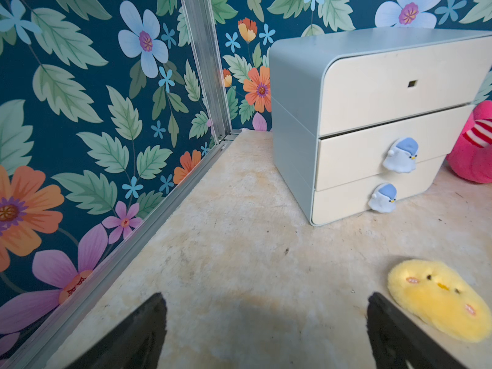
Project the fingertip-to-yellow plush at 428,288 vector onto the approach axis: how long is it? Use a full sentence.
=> In the pointing direction, the distance still to close between the jaws and the yellow plush at 428,288 is 4.8 centimeters.
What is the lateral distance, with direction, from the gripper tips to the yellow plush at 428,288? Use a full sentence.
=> With respect to the gripper tips, the lateral displacement of the yellow plush at 428,288 is 12.2 centimeters right.
